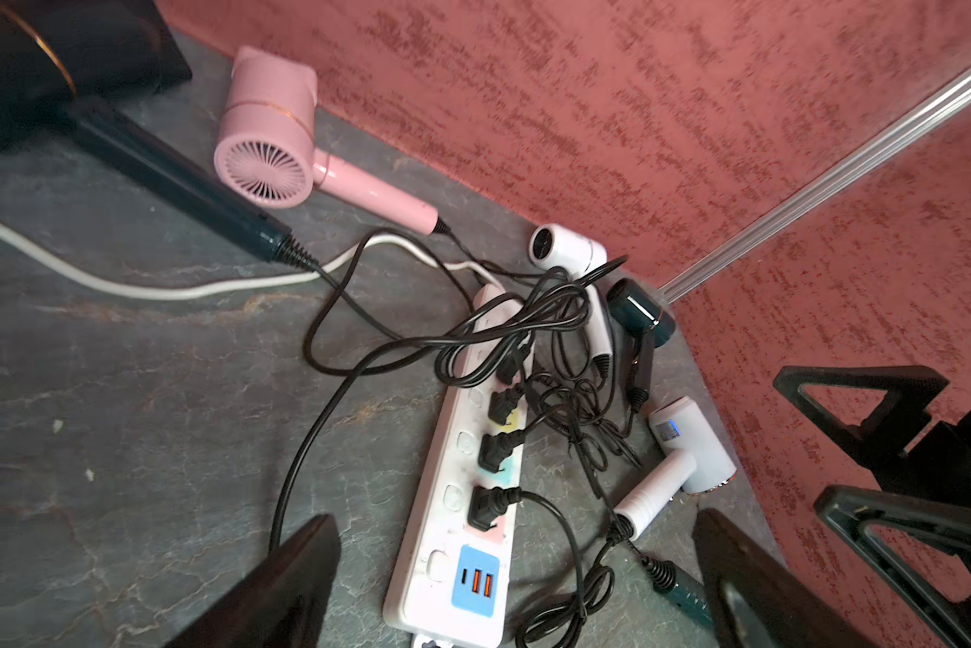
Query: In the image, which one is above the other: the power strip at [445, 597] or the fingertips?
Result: the fingertips
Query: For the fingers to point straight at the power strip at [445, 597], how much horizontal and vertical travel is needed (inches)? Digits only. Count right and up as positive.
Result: [-1.8, -6.5]
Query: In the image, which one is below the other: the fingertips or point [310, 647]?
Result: point [310, 647]
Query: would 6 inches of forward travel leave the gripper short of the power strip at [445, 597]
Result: nope
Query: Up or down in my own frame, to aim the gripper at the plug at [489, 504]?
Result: down
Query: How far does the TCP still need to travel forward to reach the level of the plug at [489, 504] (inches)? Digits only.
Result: 4.6
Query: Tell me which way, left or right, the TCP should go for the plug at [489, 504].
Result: left
